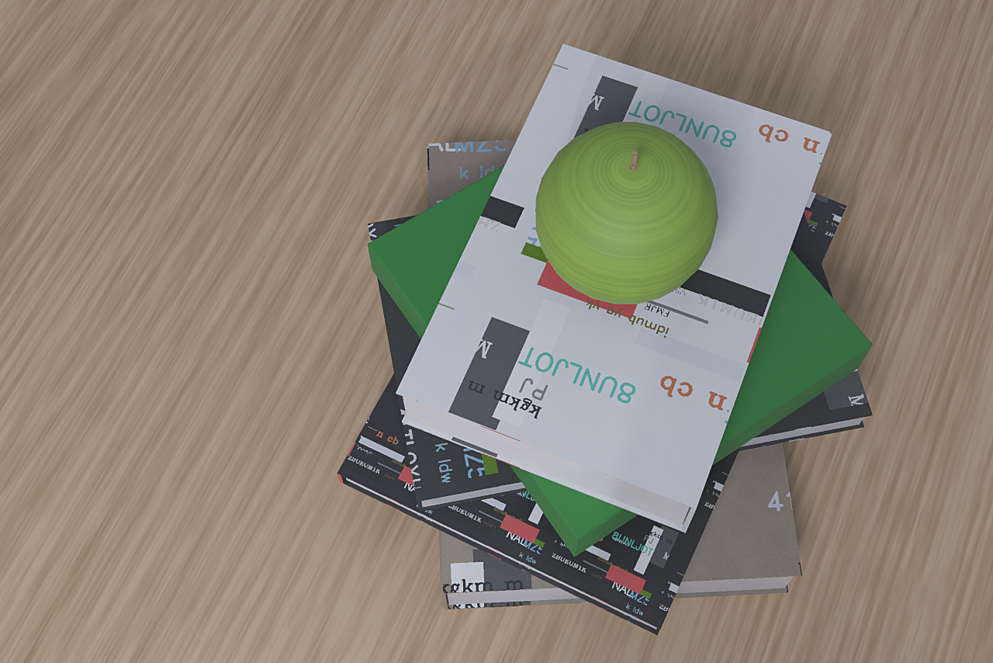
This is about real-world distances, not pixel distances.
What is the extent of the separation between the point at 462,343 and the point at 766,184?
14.9 centimetres

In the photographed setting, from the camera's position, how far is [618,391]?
52.2 cm

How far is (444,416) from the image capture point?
0.531 m

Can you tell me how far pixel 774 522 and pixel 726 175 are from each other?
0.520ft

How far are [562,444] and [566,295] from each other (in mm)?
65

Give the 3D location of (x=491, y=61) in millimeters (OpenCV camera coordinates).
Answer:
(-3, -152, 739)

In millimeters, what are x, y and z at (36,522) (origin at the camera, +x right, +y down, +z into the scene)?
(-221, 91, 628)

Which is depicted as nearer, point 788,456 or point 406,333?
point 406,333

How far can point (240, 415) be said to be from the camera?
65.0cm

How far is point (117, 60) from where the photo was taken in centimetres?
74.1

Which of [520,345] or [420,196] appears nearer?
[520,345]

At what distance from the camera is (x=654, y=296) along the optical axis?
0.510m

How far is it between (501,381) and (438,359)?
2.7cm

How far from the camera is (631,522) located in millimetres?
579

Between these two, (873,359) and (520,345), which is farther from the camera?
(873,359)

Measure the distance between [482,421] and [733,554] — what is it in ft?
0.480

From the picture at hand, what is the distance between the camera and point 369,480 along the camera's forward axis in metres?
0.588

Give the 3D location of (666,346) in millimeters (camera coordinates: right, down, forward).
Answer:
(69, 6, 530)

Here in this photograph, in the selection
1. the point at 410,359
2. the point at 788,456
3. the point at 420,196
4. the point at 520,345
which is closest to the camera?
the point at 520,345

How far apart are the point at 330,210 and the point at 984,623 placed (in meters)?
0.384

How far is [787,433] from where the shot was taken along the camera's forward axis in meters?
0.588

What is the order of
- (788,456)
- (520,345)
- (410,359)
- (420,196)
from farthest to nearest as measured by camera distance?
(420,196) → (788,456) → (410,359) → (520,345)

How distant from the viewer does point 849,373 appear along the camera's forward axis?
0.587 meters
